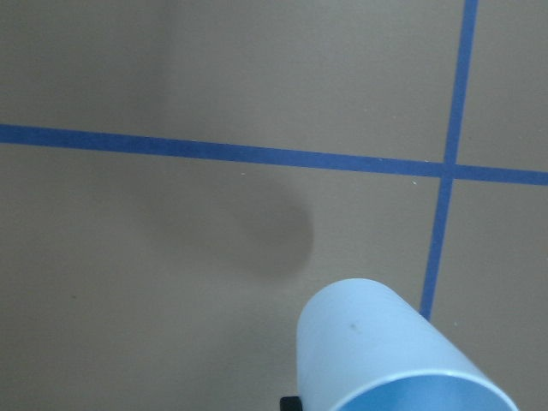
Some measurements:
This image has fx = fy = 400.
[request] Find the distance between point x=415, y=210 and the camera. In centimeters, please.
[reply] 27.1
[request] Quick one: depth of point x=472, y=60? In centimeters, please.
[reply] 26.1
[request] Tell me the distance between the camera and point x=461, y=348. In centimeters, please.
[reply] 29.8
[request] Tell me the distance from the viewpoint to point x=225, y=64. In centimeters, please.
[reply] 22.9
[request] How far is point x=508, y=126 from where the picture was taken? In centimeters, please.
[reply] 27.6
[request] What distance is point x=483, y=302 from the camera at? In centimeters, please.
[reply] 29.6
[request] Depth of point x=39, y=122 from the viewer? In centimeters, please.
[reply] 21.4
